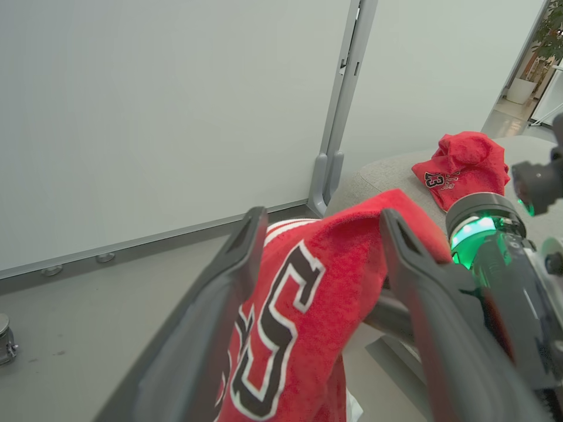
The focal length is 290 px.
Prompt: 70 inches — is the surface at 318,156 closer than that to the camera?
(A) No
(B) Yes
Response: B

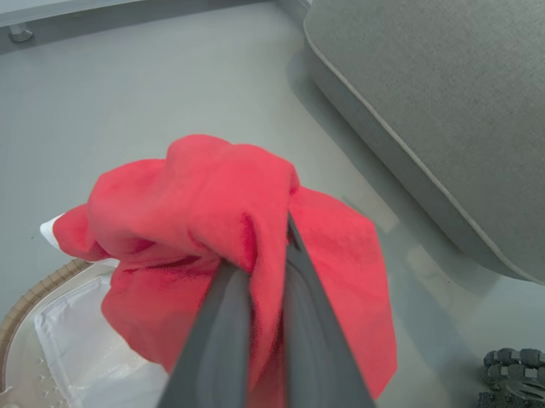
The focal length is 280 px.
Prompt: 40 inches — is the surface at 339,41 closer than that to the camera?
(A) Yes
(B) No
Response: A

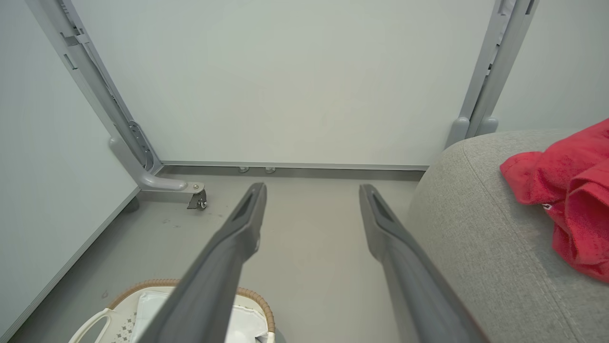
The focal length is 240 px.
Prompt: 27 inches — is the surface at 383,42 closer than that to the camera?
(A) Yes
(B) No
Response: A

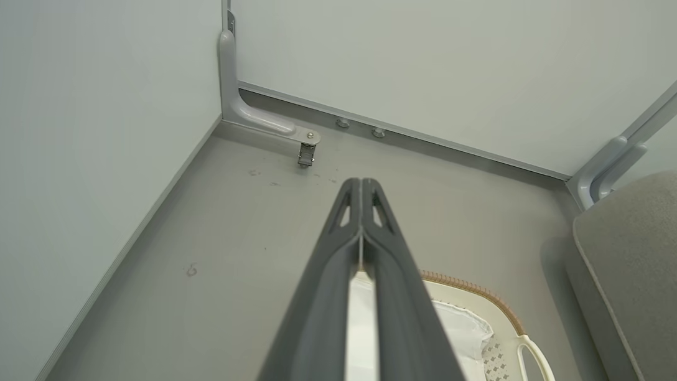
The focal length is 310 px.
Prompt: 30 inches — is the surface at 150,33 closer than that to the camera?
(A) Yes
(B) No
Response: A

